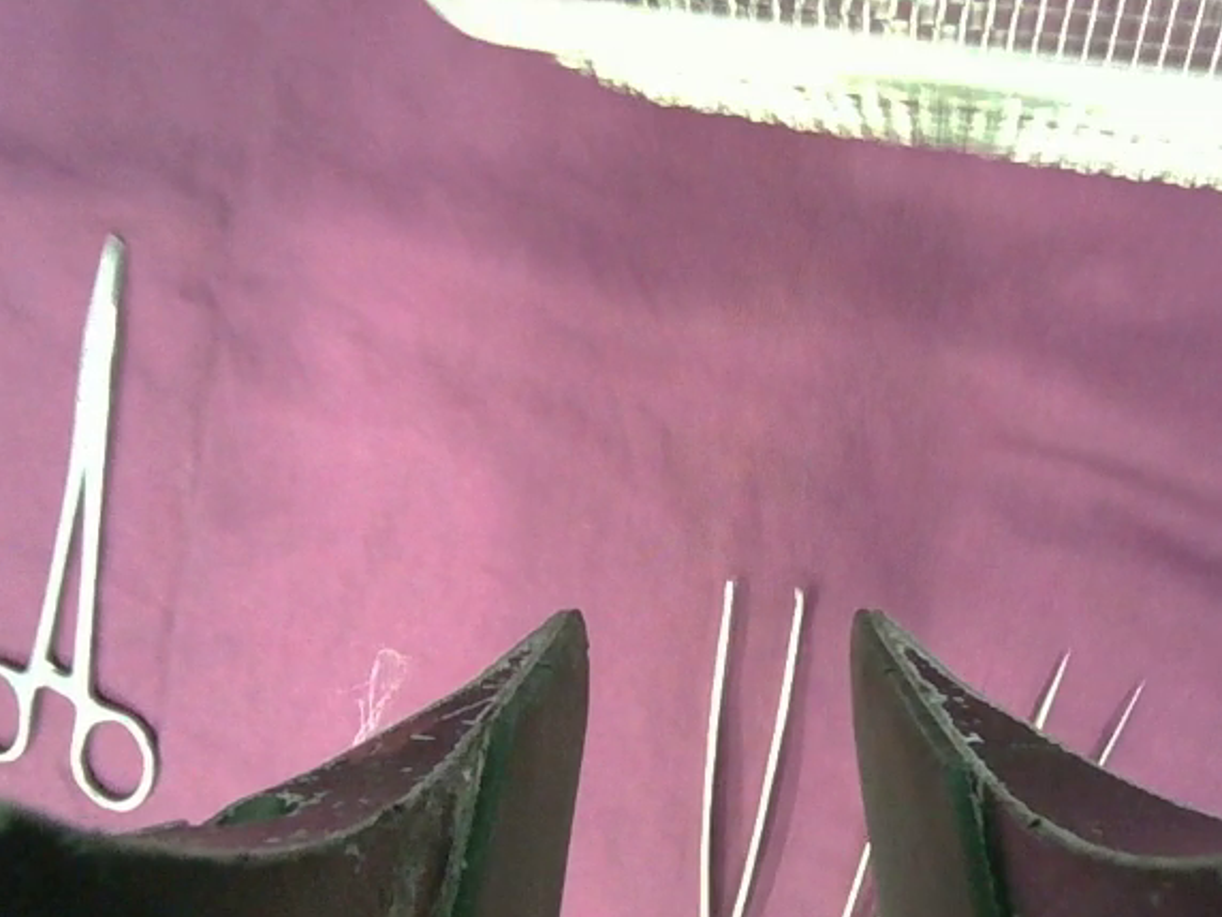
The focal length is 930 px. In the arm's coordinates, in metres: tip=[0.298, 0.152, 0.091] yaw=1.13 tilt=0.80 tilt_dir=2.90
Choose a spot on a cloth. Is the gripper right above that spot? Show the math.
Cloth: at (582, 349)
Going straight down, the gripper lands at: (785, 559)
Error right in the image ≈ -0.050 m
Error up in the image ≈ 0.049 m
Image right, in the arm's axes = (cos(yaw), sin(yaw)) = (cos(1.13), sin(1.13)) = (0.427, 0.904)
Image up, in the arm's axes = (-sin(yaw), cos(yaw)) = (-0.904, 0.427)
Move = error right * image right + error up * image up = -0.050 * (0.427, 0.904) + 0.049 * (-0.904, 0.427) = (-0.066, -0.024) m
New position = tip + move = (0.298, 0.152) + (-0.066, -0.024) = (0.232, 0.128) m
Distance to move = sqrt((-0.066)^2 + (-0.024)^2) = 0.070 m
Lined up (within 0.02 m)? 0.070 >= 0.02, so no
